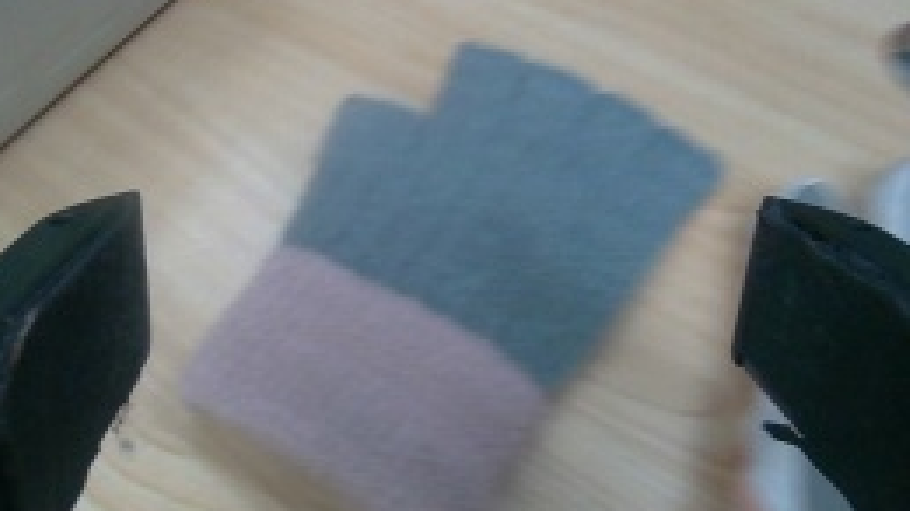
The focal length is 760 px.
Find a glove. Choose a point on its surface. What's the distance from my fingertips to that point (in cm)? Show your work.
Where the fingertips would meet: at (425, 260), depth ≈ 11.2 cm
Glove: at (467, 292), depth ≈ 20.4 cm
Ahead = object depth - fingertip depth = 20.4 - 11.2 = 9.2 cm
Right of the fingertips ≈ 1.9 cm
Down from the fingertips ≈ 1.5 cm
Straight-line distance = √(ahead² + right² + down²) = √(9.2² + 1.9² + 1.5²) = 9.5 cm
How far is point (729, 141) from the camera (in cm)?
24.8
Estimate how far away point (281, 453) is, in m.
0.194
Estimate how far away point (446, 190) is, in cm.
22.6
